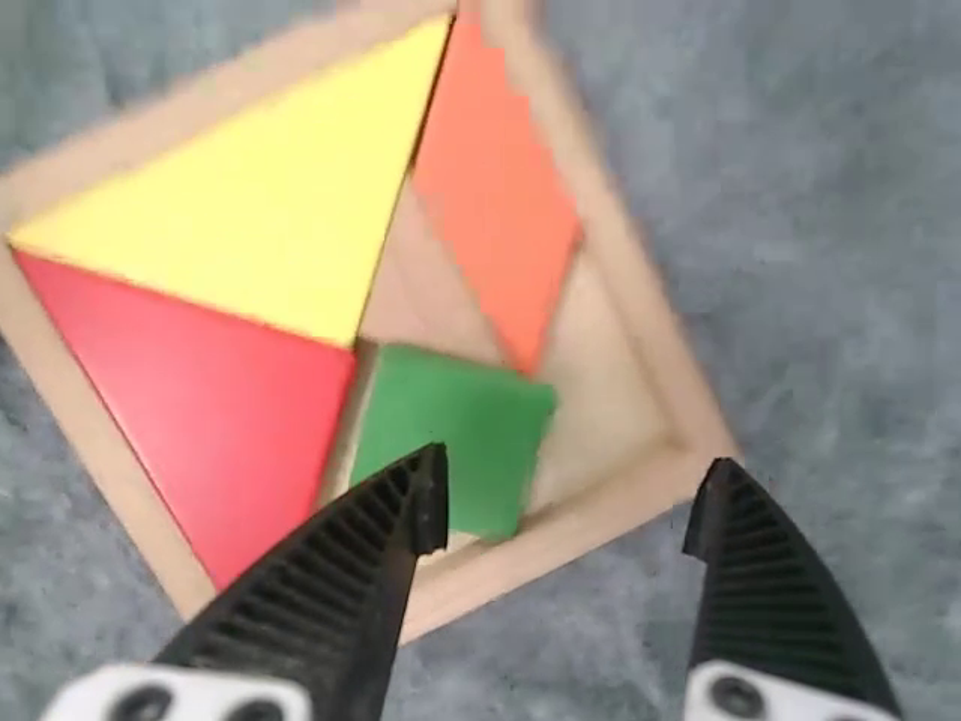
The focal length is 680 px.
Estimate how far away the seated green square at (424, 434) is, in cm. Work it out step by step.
True span ≈ 3.9 cm
Endpoints: (360, 414), (533, 469)
Span in the image = √((533 - 360)² + (469 - 414)²) = 182 px
Depth = focal length × true span / span in the image = 680 × 3.9 / 182 = 14.6 cm
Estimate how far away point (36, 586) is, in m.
0.147
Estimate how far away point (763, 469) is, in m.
0.156
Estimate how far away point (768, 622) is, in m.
0.086
